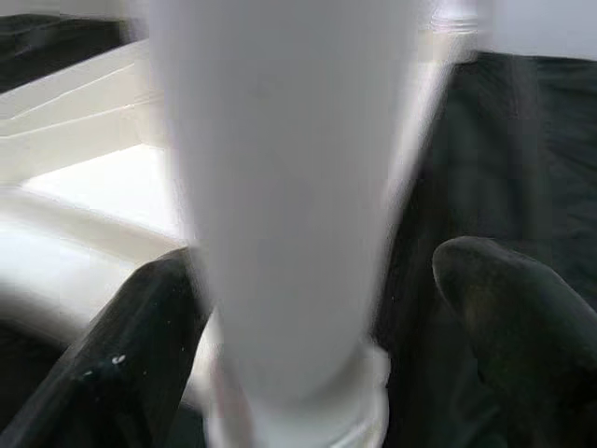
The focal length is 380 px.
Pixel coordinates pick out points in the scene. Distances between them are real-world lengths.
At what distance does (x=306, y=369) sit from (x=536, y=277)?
47 mm

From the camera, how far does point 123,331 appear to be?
6.2 cm

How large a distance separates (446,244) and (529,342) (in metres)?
0.034

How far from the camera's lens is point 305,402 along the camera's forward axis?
0.261 feet

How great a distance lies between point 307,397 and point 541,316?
1.85 inches

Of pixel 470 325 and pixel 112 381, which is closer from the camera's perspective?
pixel 112 381

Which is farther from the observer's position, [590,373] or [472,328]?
[472,328]

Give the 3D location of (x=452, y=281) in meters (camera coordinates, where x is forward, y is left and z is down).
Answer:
(0.088, -0.036, 0.015)

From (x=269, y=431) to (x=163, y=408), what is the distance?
0.027 metres

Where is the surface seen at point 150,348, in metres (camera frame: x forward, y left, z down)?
(0.064, 0.025, 0.022)

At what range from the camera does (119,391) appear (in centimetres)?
5.9

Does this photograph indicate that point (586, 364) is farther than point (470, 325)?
No

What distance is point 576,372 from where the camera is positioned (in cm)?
5.7

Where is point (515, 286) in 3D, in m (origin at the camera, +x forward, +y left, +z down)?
(0.070, -0.041, 0.012)

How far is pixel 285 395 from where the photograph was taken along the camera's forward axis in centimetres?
7.9

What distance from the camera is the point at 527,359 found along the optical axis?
0.212 ft

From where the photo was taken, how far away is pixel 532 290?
2.66 inches

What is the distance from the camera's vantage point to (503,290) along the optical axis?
0.072 meters

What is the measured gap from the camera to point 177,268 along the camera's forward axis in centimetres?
7.5
